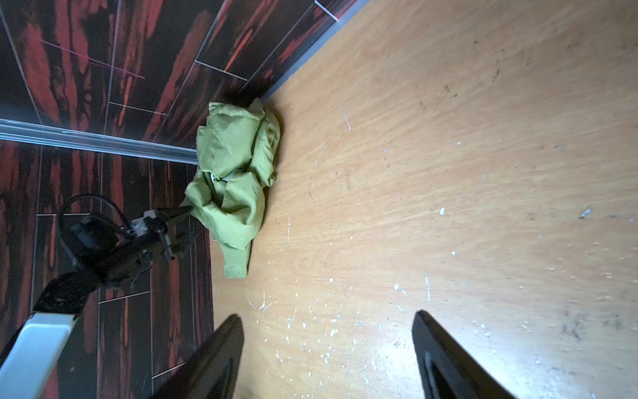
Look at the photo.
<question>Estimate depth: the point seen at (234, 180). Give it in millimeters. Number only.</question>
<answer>455</answer>
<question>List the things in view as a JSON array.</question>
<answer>["crumpled olive-green cloth", "scuffed wooden surface", "dark panels with reddish streaks", "metallic strip", "black mechanical arm or gripper with a cable", "two dark gripper fingers"]</answer>
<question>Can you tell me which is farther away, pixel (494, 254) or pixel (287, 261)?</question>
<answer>pixel (287, 261)</answer>
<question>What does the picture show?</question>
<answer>A robot arm or gripper device holds or touches a crumpled olive-green cloth on a scuffed wooden surface beside dark, reddish-streaked panels, with two dark gripper fingers at the bottom edge.</answer>
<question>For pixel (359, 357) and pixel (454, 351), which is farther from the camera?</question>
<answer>pixel (359, 357)</answer>
